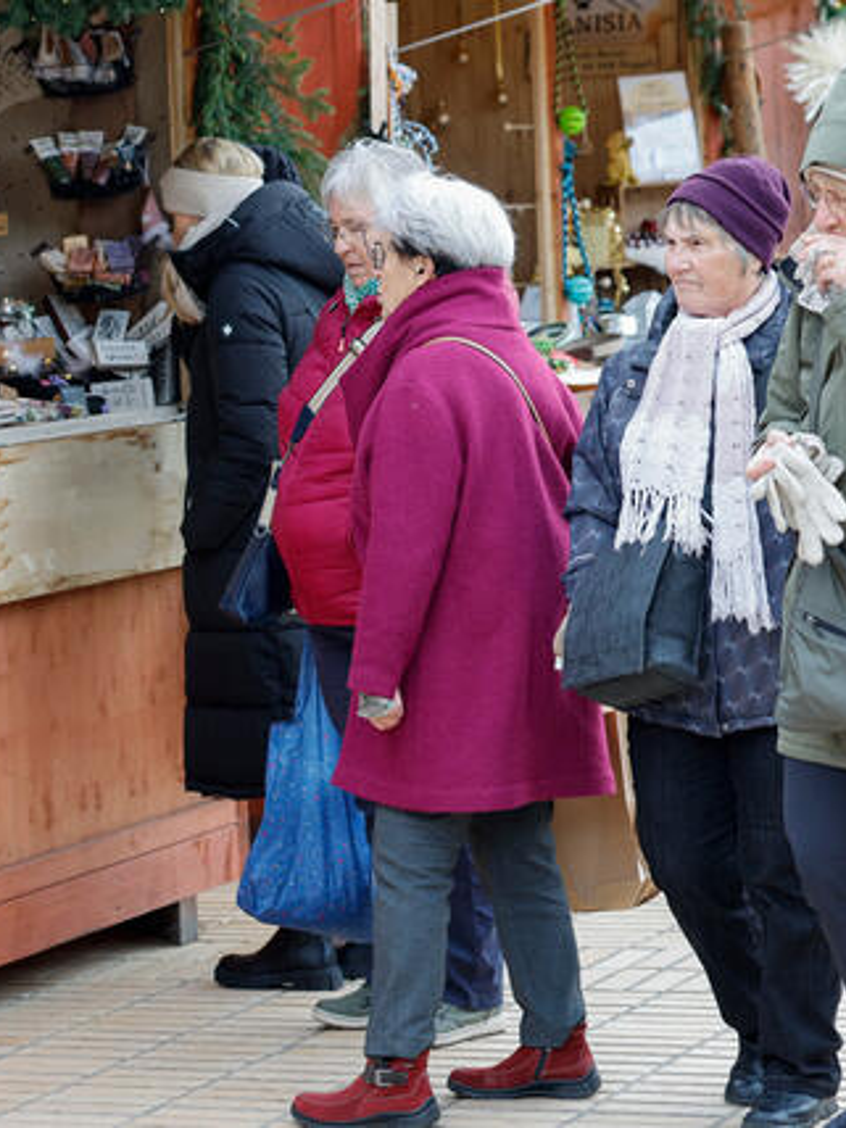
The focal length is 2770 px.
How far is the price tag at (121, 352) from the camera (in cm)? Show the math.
Edges: (94, 354), (150, 354)
Physical size ≈ 14.4 cm
Size in the image = 150 - 94 = 56 px
Depth = focal length × physical size / size in the image = 2770 × 14.4 / 56 = 712.3 cm
